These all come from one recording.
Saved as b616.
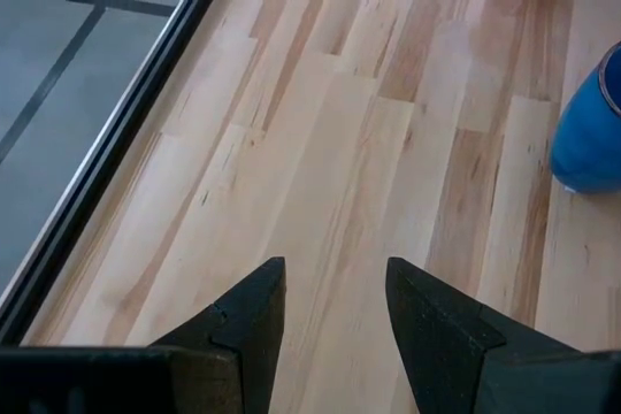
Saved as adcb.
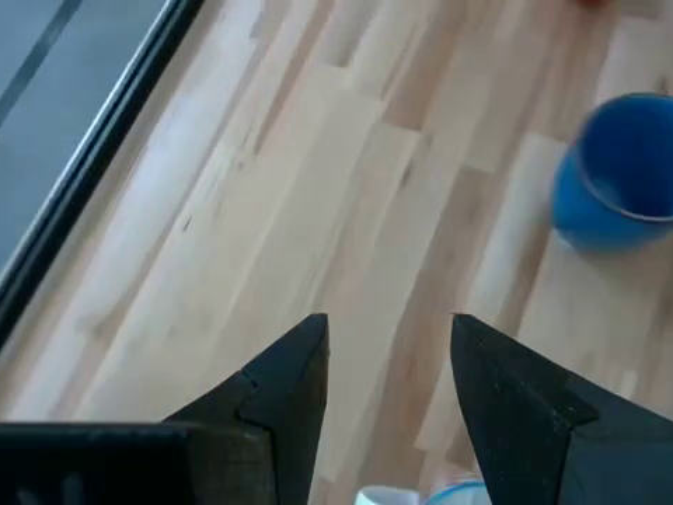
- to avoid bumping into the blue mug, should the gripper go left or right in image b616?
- left
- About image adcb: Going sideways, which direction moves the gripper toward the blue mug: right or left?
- right
